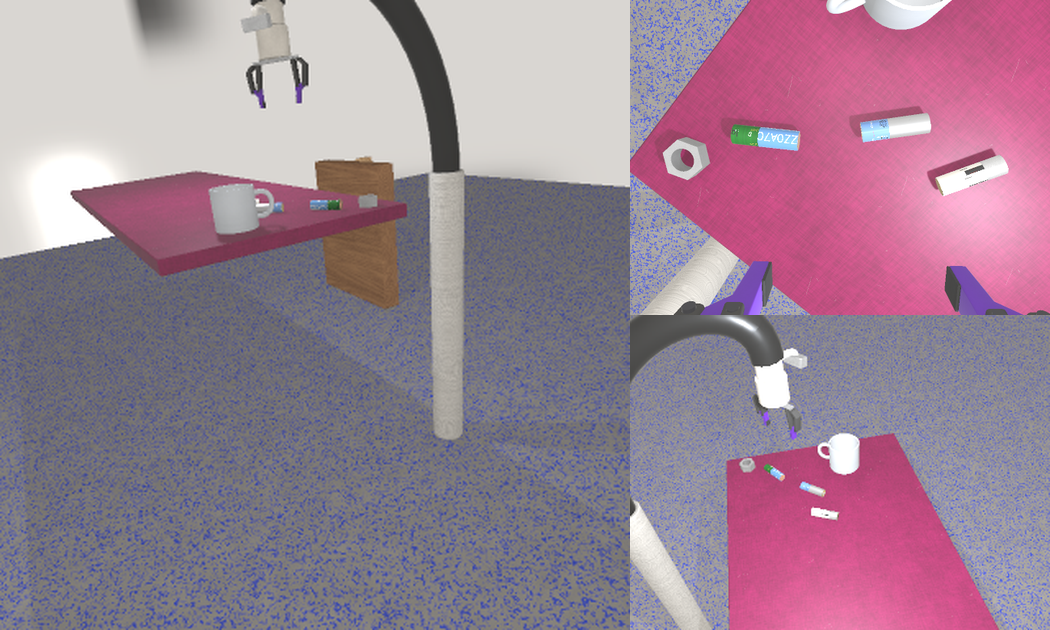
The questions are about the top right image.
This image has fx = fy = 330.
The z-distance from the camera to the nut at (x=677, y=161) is thirty-five centimetres.
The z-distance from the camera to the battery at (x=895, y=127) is thirty-three centimetres.
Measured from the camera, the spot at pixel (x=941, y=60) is thirty-four centimetres away.
